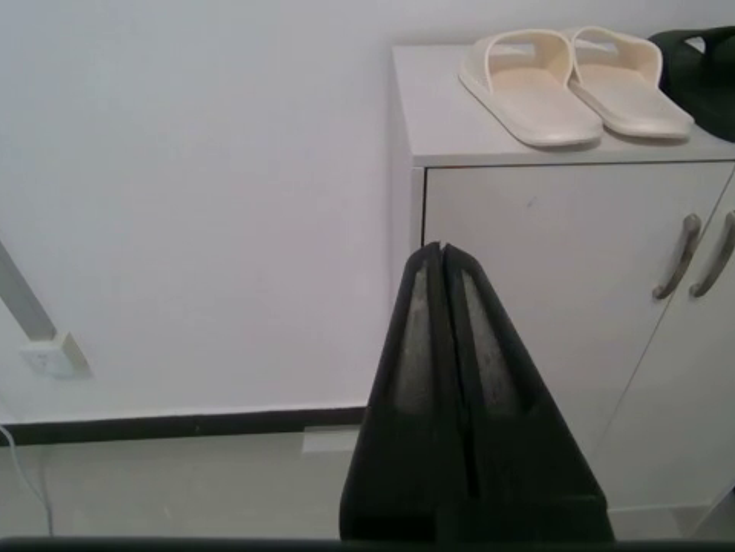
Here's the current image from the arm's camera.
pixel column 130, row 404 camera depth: 1022 mm.
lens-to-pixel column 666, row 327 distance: 517 mm.
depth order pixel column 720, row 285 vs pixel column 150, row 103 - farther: Pixel column 150, row 103.
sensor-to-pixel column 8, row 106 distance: 642 mm.
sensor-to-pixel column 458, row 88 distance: 475 mm.
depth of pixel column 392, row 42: 608 mm.
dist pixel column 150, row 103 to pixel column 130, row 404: 637 mm.
